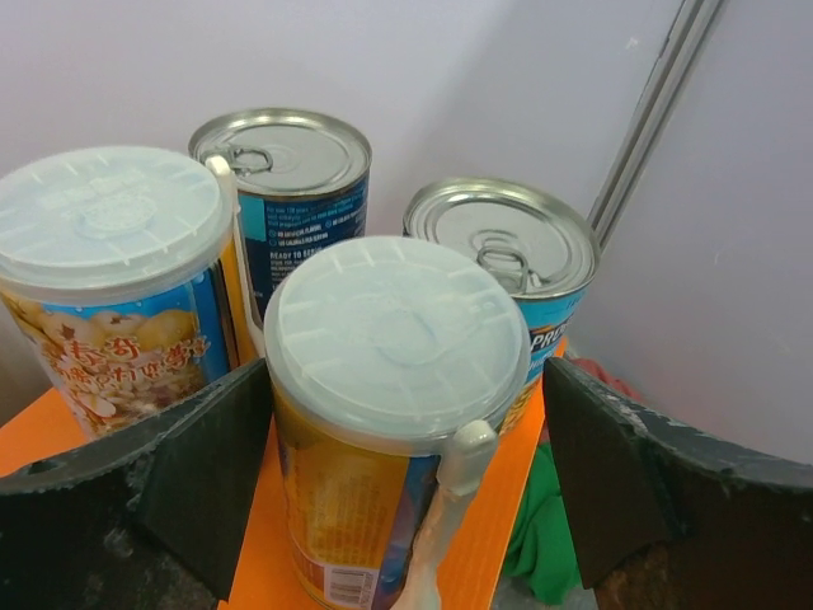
How far laterally do the gripper fingers have to travel to be aligned with the can at pixel (117, 231)?
=> left: 3.0 inches
tcp to the can at pixel (117, 231) along the approach axis, how far
=> 0.7 inches
